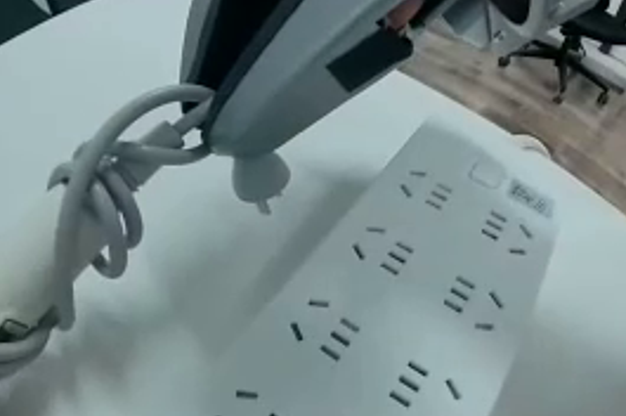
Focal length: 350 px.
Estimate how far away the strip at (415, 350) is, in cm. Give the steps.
Physical size ≈ 9.0 cm
Endpoints: (308, 257), (490, 415)
Size in pixels = √((490 − 308)² + (415 − 257)²) = 241 px
Distance from the camera = focal length × physical size ÷ size in pixels = 350 × 9.0 ÷ 241 = 13.1 cm
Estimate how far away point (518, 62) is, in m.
1.76
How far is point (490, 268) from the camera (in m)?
0.14
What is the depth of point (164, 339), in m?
0.16
